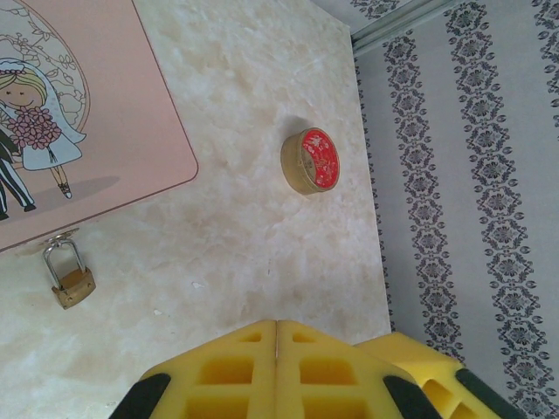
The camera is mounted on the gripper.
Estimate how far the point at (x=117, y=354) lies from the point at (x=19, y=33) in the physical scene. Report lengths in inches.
10.3 inches.
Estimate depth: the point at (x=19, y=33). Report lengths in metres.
0.217 metres.
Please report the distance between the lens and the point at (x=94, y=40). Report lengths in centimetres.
25.2 centimetres.
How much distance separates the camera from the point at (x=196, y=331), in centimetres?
37.3 centimetres.
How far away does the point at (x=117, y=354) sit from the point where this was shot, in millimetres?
311 millimetres.
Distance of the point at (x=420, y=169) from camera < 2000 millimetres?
Yes.
